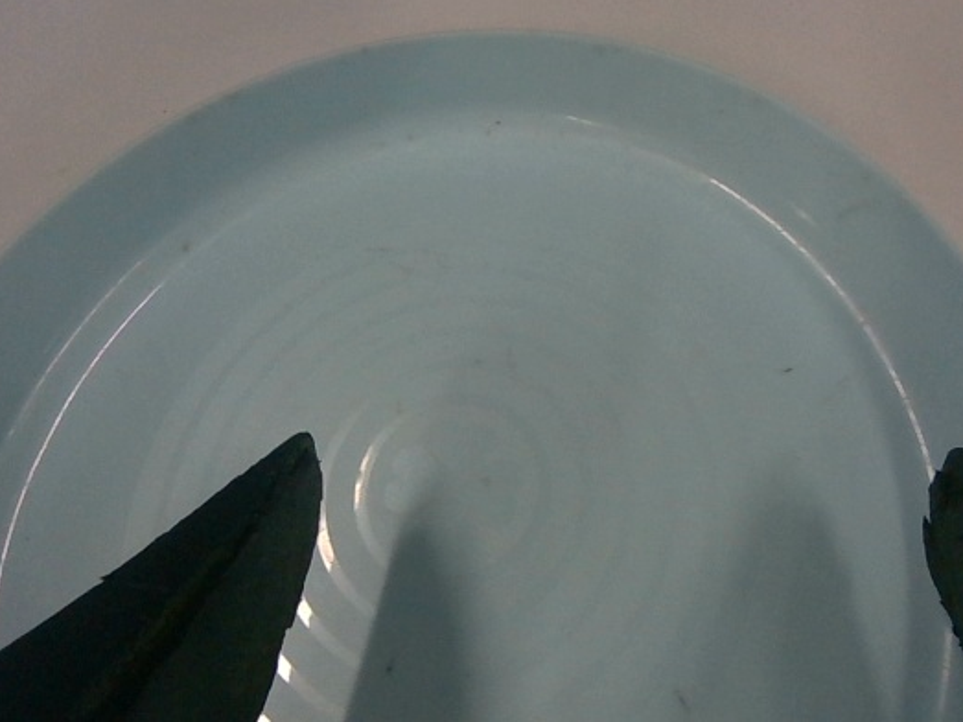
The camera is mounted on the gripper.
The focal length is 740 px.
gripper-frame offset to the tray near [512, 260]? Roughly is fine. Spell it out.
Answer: one inch left, zero inches up, two inches forward
